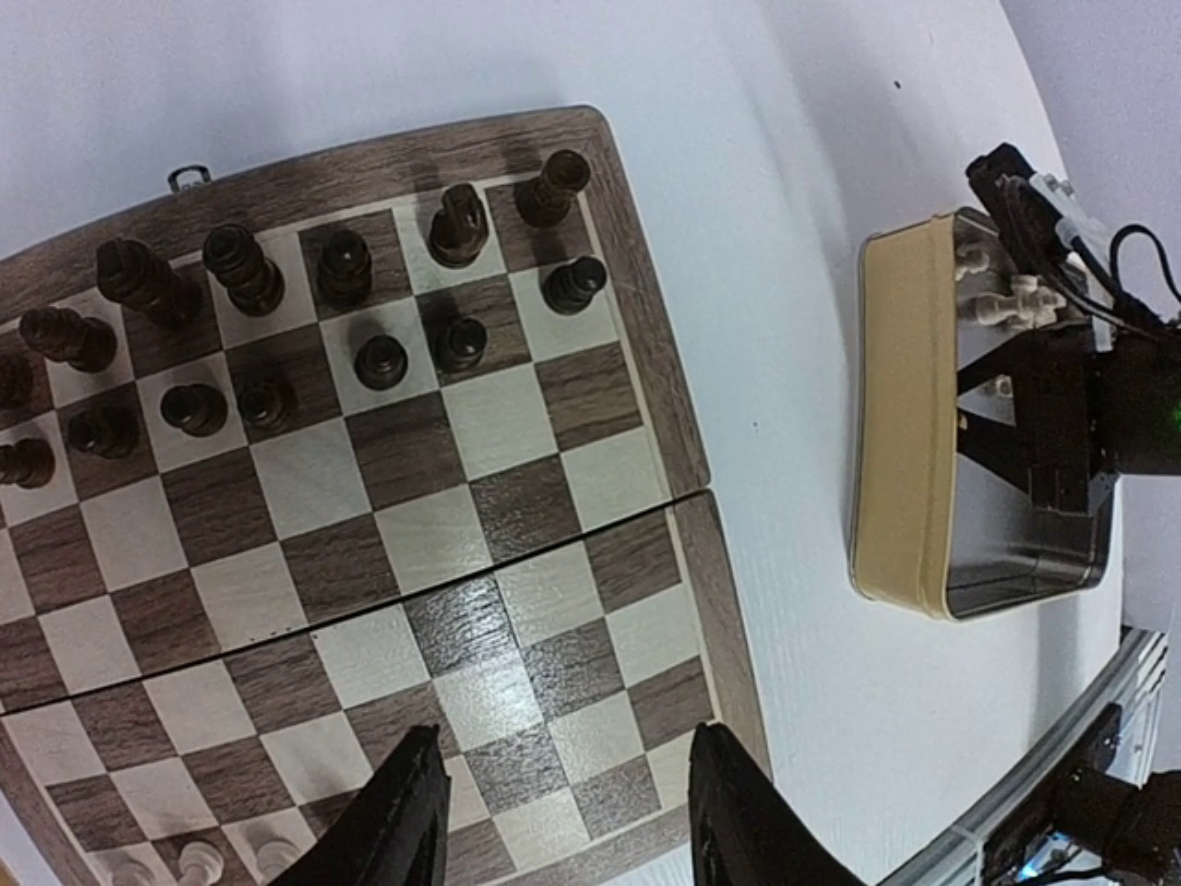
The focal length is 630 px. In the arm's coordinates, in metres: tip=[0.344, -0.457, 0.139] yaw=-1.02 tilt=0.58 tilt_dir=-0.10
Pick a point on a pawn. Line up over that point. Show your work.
Pawn: at (76, 340)
Going straight down, the gripper lands at: (450, 605)
Offset right in the picture ≈ -0.109 m
Offset up in the picture ≈ 0.078 m
Picture right, in the arm's axes = (cos(yaw), sin(yaw)) = (cos(-1.02), sin(-1.02)) = (0.523, -0.852)
Picture up, in the arm's axes = (-sin(yaw), cos(yaw)) = (0.852, 0.523)
Move = offset right × picture right + offset up × picture up = -0.109 × (0.523, -0.852) + 0.078 × (0.852, 0.523) = (0.009, 0.134) m
Target = tip + move = (0.344, -0.457) + (0.009, 0.134) = (0.353, -0.323) m
Distance to move = √(0.009² + 0.134²) = 0.134 m
Lined up before moving (within 0.02 m)? 0.134 ≥ 0.02, so no
